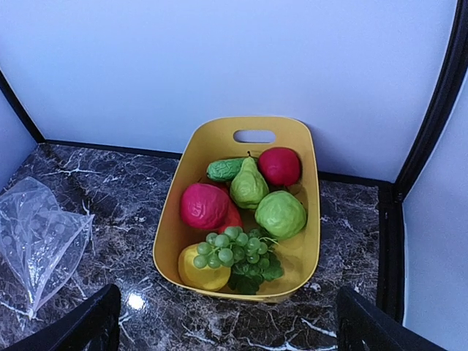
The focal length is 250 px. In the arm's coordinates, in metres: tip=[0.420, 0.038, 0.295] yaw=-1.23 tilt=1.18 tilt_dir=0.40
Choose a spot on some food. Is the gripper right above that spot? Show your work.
Food: pixel (280, 213)
Going straight down, the gripper lands at: (255, 342)
Offset right in the image: about 0.048 m
Offset up in the image: about 0.174 m
Image right, in the arm's axes = (cos(yaw), sin(yaw)) = (cos(-1.23), sin(-1.23)) = (0.334, -0.942)
Image up, in the arm's axes = (-sin(yaw), cos(yaw)) = (0.942, 0.334)
Move = offset right * image right + offset up * image up = 0.048 * (0.334, -0.942) + 0.174 * (0.942, 0.334) = (0.180, 0.013) m
Target = tip + move = (0.420, 0.038) + (0.180, 0.013) = (0.600, 0.051) m
Distance to move = sqrt(0.180^2 + 0.013^2) = 0.180 m
Lined up (within 0.02 m)? 0.180 >= 0.02, so no
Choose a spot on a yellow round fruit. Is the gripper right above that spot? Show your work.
Yellow round fruit: pixel (210, 279)
Going straight down, the gripper lands at: (255, 342)
Offset right in the image: about -0.056 m
Offset up in the image: about 0.085 m
Image right, in the arm's axes = (cos(yaw), sin(yaw)) = (cos(-1.23), sin(-1.23)) = (0.334, -0.942)
Image up, in the arm's axes = (-sin(yaw), cos(yaw)) = (0.942, 0.334)
Move = offset right * image right + offset up * image up = -0.056 * (0.334, -0.942) + 0.085 * (0.942, 0.334) = (0.061, 0.081) m
Target = tip + move = (0.420, 0.038) + (0.061, 0.081) = (0.481, 0.119) m
Distance to move = sqrt(0.061^2 + 0.081^2) = 0.101 m
Lined up (within 0.02 m)? 0.101 >= 0.02, so no
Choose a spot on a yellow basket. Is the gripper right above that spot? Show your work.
Yellow basket: pixel (212, 144)
Going straight down, the gripper lands at: (255, 342)
Offset right in the image: about -0.059 m
Offset up in the image: about 0.337 m
Image right, in the arm's axes = (cos(yaw), sin(yaw)) = (cos(-1.23), sin(-1.23)) = (0.334, -0.942)
Image up, in the arm's axes = (-sin(yaw), cos(yaw)) = (0.942, 0.334)
Move = offset right * image right + offset up * image up = -0.059 * (0.334, -0.942) + 0.337 * (0.942, 0.334) = (0.298, 0.168) m
Target = tip + move = (0.420, 0.038) + (0.298, 0.168) = (0.718, 0.206) m
Distance to move = sqrt(0.298^2 + 0.168^2) = 0.342 m
Lined up (within 0.02 m)? 0.342 >= 0.02, so no
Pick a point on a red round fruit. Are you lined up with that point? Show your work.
Red round fruit: pixel (278, 162)
Going straight down, the gripper lands at: (255, 342)
Offset right in the image: about 0.060 m
Offset up in the image: about 0.282 m
Image right, in the arm's axes = (cos(yaw), sin(yaw)) = (cos(-1.23), sin(-1.23)) = (0.334, -0.942)
Image up, in the arm's axes = (-sin(yaw), cos(yaw)) = (0.942, 0.334)
Move = offset right * image right + offset up * image up = 0.060 * (0.334, -0.942) + 0.282 * (0.942, 0.334) = (0.286, 0.038) m
Target = tip + move = (0.420, 0.038) + (0.286, 0.038) = (0.706, 0.076) m
Distance to move = sqrt(0.286^2 + 0.038^2) = 0.289 m
Lined up (within 0.02 m)? 0.289 >= 0.02, so no
